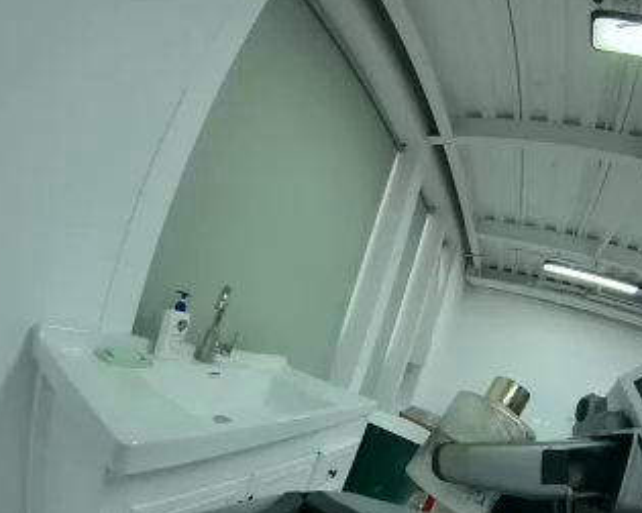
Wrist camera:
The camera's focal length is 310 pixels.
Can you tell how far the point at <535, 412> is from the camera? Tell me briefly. Looks like 12.4 feet.
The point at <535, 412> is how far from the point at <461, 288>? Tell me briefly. Around 7.4 feet, point to point.
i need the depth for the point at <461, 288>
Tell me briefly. Roughly 15.7 feet from the viewpoint.
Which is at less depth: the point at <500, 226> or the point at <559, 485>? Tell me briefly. I'd say the point at <559, 485>.
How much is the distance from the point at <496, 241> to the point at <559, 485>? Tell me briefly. Estimated: 14.9 feet.
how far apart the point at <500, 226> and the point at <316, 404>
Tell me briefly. It's about 12.7 feet.
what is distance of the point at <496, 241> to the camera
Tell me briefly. Roughly 13.3 feet from the viewpoint.
